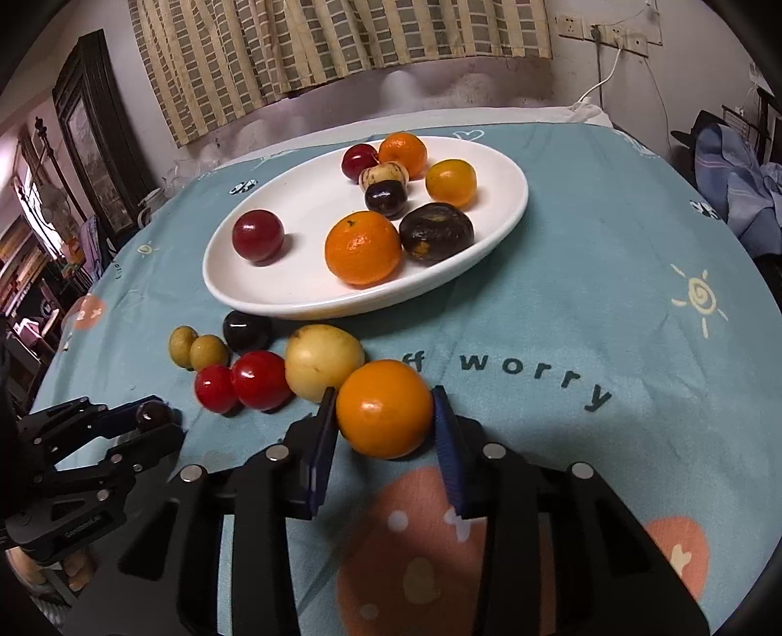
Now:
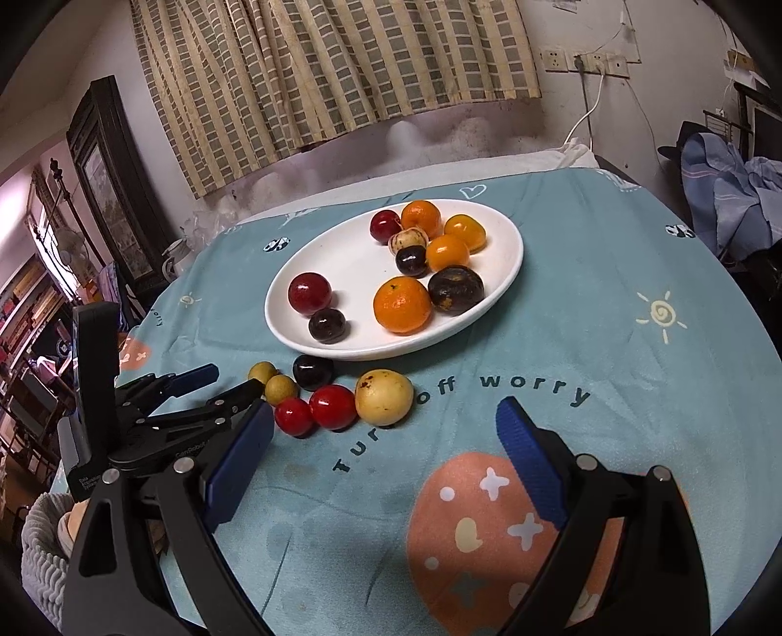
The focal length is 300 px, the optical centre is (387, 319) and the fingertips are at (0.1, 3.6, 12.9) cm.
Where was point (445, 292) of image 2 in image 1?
[420, 234]
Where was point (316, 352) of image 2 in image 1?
[251, 308]
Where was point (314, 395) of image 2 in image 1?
[238, 362]
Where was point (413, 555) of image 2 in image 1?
[345, 598]
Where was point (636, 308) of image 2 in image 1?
[671, 285]
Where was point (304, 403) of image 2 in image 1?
[229, 372]
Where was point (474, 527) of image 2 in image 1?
[431, 573]
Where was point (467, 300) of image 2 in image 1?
[449, 247]
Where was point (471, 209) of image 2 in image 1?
[466, 149]
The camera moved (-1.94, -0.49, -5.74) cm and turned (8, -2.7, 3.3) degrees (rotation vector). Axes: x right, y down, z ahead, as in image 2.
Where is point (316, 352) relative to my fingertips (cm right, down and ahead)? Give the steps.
Match in image 1: (251, 308)
Lens distortion: too large to triangulate
Depth ≈ 20.6 cm
Right of the camera ≈ -5.0 cm
Down from the camera ≈ 2.4 cm
Offset = (right, down, depth) − fingertips = (-5.0, 2.4, 20.6) − (0.1, 3.6, 12.9) = (-5.1, -1.2, 7.7) cm
If I closed now, would that point be between the fingertips? no
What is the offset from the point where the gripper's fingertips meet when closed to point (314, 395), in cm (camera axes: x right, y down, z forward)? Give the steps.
Match in image 1: (238, 362)
Lens distortion: too large to triangulate
Depth ≈ 19.7 cm
Right of the camera ≈ -5.0 cm
Down from the camera ≈ 5.2 cm
Offset = (right, down, depth) − fingertips = (-5.0, 5.2, 19.7) − (0.1, 3.6, 12.9) = (-5.1, 1.6, 6.8) cm
If I closed now, would that point be between the fingertips? no
